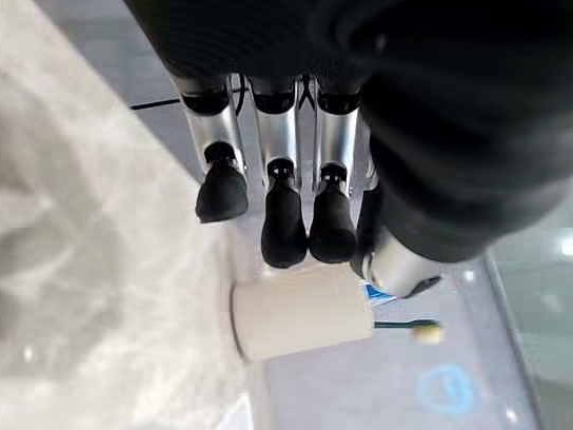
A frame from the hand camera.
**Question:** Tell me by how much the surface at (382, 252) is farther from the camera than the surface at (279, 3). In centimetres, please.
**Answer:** About 4.8 cm

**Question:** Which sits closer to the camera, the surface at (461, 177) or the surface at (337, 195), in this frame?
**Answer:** The surface at (461, 177)

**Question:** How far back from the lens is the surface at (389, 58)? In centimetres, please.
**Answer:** About 5.0 cm

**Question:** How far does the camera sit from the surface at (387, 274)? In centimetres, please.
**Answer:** About 10.9 cm

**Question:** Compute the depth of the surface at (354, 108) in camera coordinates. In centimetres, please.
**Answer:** About 12.6 cm

